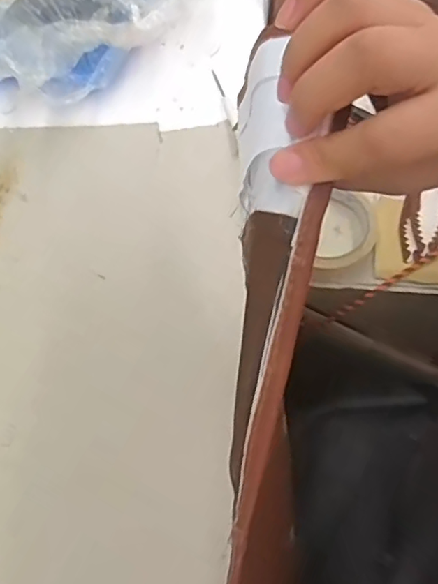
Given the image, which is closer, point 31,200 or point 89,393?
point 89,393

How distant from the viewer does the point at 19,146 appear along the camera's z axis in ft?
1.857

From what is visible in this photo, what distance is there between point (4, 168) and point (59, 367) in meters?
0.233

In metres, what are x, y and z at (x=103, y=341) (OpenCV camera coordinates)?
(-0.098, 0.040, 0.467)

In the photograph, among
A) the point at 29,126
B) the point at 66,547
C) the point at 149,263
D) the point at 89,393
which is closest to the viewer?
the point at 66,547

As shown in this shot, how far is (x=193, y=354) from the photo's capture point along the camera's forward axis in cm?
45.7

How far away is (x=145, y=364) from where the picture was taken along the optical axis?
45.6cm

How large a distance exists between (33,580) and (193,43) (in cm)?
53.4

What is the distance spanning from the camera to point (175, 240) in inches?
20.02

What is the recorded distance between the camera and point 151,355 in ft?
1.506

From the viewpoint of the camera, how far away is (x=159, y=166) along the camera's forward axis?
0.540m

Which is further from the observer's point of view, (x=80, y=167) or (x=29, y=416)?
(x=80, y=167)

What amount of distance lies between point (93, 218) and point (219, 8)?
0.313 metres

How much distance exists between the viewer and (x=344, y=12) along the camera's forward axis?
0.180 m

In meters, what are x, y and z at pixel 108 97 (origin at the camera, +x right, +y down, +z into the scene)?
(-0.123, -0.216, 0.581)

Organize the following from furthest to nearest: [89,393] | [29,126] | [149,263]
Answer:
[29,126], [149,263], [89,393]

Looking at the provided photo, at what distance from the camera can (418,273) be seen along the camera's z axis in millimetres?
491

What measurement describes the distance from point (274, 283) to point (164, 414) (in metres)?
0.257

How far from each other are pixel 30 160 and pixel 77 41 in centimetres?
13.3

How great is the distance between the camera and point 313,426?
530 mm

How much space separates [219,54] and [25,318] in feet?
1.167

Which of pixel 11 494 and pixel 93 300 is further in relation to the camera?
pixel 93 300

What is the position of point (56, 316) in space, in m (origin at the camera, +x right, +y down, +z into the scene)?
(-0.142, 0.019, 0.478)
